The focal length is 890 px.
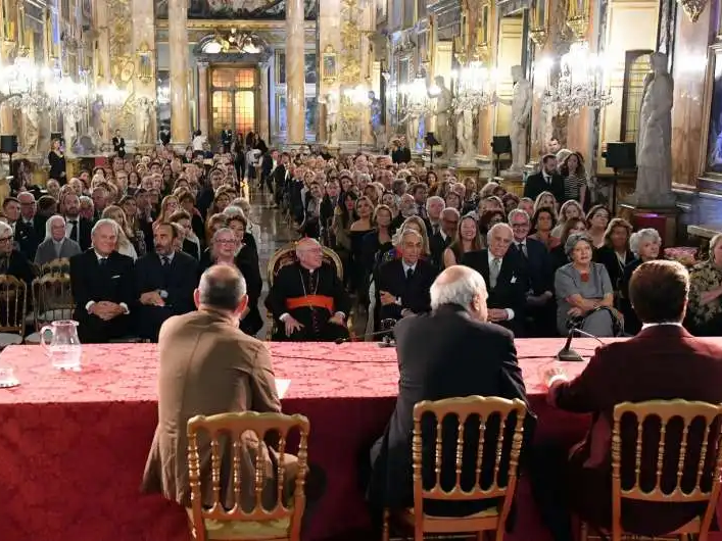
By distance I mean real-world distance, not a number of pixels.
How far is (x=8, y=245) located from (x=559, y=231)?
4.75 metres

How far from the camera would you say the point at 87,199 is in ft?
31.6

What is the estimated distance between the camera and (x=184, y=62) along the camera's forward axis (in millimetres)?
30837

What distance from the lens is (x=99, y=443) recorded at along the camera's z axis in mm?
3707

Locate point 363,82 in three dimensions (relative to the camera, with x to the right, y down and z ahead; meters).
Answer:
(0.07, -6.58, 31.13)

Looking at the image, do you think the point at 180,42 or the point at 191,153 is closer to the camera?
the point at 191,153

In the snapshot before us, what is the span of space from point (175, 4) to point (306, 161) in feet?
44.4

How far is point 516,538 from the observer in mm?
4050

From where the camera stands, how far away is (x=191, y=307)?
6.52 metres

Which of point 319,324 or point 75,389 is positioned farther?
point 319,324

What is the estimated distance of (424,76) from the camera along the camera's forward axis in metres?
23.4

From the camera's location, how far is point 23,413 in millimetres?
3625

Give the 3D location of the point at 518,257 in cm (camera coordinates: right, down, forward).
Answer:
(115, -9, 655)

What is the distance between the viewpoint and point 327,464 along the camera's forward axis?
391cm

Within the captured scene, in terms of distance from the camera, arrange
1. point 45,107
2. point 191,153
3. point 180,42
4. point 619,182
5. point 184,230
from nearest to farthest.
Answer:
point 184,230
point 619,182
point 45,107
point 191,153
point 180,42

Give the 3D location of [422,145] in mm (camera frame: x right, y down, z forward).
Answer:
(1654, -3379, 24089)

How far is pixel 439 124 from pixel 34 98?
9227mm

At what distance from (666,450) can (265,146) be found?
28321 mm

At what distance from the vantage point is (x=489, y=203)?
8.75 metres

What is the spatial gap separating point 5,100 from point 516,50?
9.66 meters

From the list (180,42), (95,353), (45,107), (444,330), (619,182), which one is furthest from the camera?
(180,42)

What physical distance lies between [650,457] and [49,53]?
22.1 meters

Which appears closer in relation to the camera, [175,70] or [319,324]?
[319,324]
